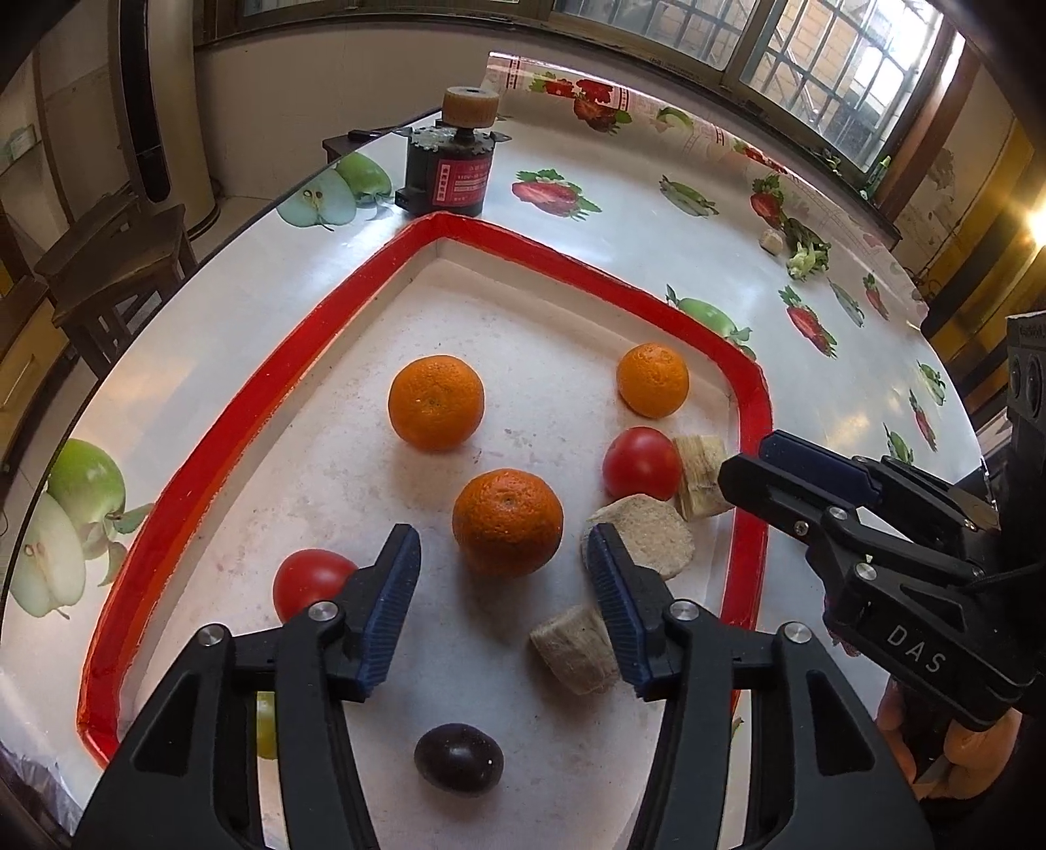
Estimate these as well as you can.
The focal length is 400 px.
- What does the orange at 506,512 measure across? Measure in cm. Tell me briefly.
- The estimated width of the orange at 506,512 is 3.6 centimeters.
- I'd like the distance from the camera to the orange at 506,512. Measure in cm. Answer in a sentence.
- The estimated depth of the orange at 506,512 from the camera is 12.2 centimeters.
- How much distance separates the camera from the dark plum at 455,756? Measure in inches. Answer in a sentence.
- The camera is separated from the dark plum at 455,756 by 3.4 inches.
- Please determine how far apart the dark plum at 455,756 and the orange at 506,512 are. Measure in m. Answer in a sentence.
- The orange at 506,512 lies at a distance from the dark plum at 455,756 of about 0.078 meters.
